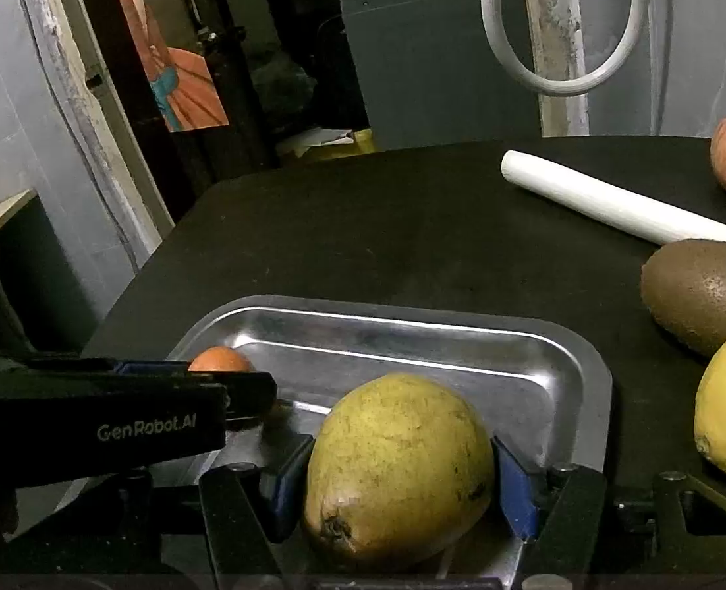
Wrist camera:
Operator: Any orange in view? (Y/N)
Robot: Y.
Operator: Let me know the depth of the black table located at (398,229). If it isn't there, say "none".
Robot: ~12.0 inches.
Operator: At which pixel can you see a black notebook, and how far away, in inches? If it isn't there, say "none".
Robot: none
